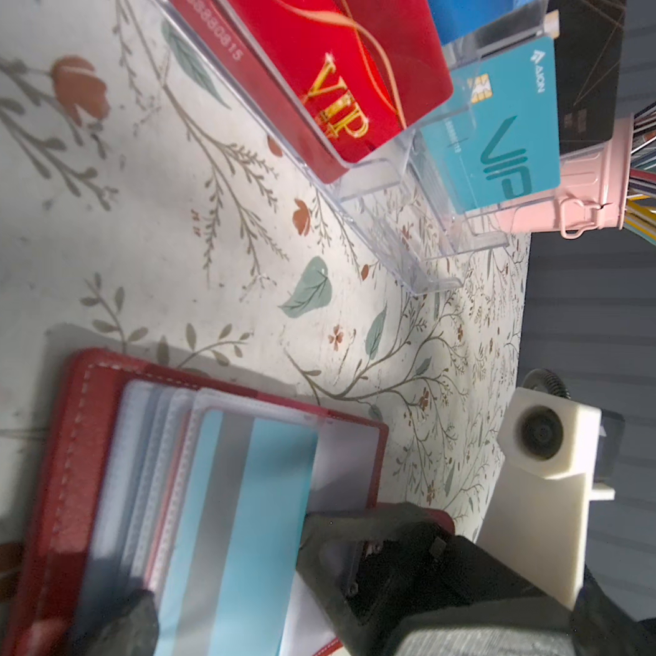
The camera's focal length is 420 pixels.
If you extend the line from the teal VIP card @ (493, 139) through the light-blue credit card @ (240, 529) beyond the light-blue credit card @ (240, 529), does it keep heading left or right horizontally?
Left
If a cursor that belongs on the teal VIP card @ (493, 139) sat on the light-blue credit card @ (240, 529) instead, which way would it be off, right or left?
Left
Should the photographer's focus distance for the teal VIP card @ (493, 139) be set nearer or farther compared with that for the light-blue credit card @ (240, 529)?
Farther
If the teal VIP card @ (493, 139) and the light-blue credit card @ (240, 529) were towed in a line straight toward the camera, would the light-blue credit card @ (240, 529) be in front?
Yes
